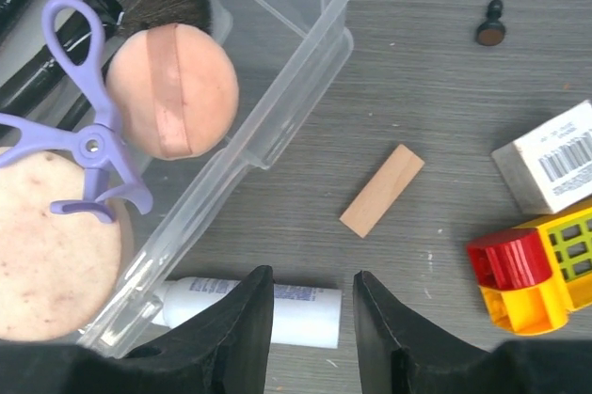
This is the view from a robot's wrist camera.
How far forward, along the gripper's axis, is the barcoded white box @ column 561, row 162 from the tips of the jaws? 126mm in the pointing direction.
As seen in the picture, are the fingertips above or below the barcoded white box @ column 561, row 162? The fingertips appear below the barcoded white box @ column 561, row 162 in the picture.
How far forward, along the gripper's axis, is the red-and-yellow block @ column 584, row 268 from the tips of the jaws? 97mm in the pointing direction.
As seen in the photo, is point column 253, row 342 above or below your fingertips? In the photo, point column 253, row 342 is below the fingertips.
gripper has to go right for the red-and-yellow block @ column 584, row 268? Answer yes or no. Yes.
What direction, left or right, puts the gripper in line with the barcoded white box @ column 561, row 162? Looks like right.
